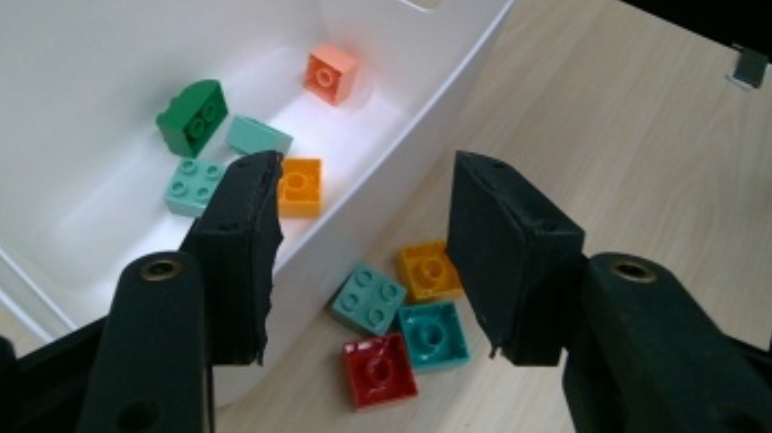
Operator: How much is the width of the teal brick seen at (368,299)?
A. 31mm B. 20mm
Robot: A
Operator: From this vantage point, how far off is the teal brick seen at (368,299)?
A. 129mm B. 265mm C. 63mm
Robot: B
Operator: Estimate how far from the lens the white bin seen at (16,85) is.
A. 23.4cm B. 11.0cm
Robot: A
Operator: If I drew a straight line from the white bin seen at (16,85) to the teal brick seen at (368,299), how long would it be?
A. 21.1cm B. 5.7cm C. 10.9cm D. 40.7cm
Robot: A
